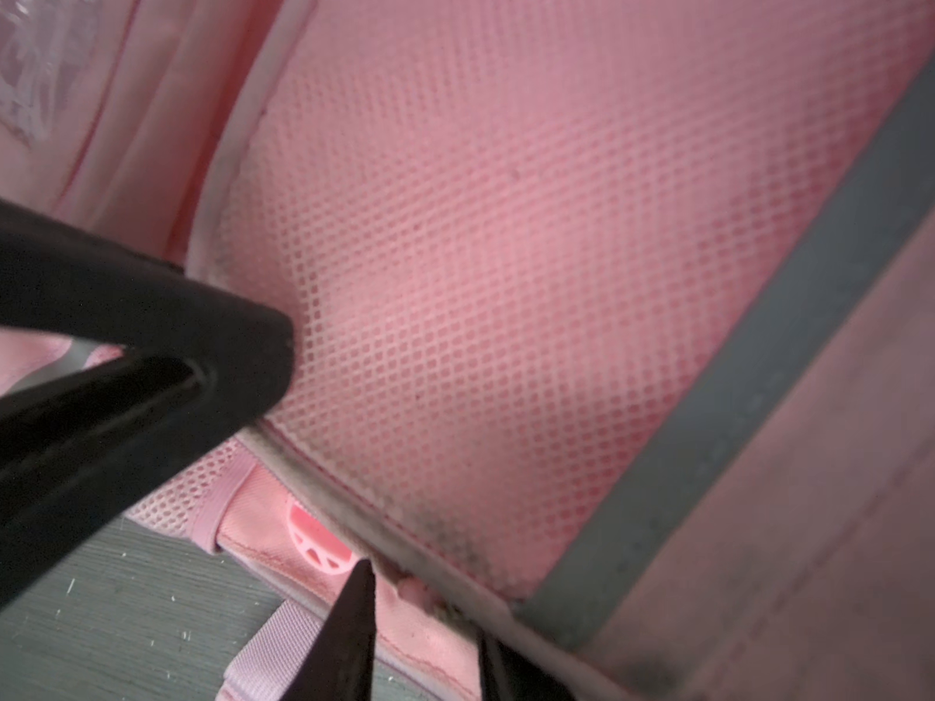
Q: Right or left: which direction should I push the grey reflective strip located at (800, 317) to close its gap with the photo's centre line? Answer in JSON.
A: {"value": "left"}
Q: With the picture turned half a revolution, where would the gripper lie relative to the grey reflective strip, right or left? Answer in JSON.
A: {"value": "right"}
